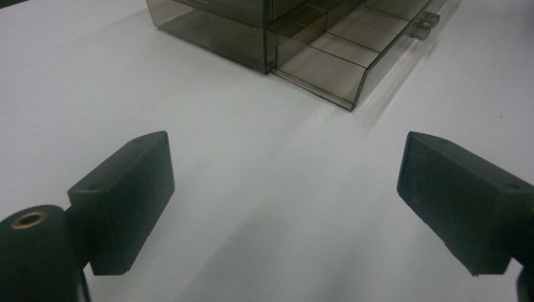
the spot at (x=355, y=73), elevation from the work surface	0.025m
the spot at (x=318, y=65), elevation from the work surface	0.020m
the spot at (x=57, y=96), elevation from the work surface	0.000m
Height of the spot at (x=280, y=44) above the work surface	0.023m
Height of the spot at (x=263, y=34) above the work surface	0.034m
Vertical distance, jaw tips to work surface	0.033m
